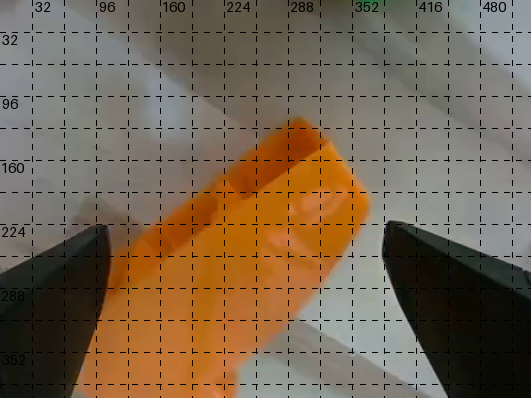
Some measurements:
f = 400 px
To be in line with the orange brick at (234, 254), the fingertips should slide 0.7 cm left.
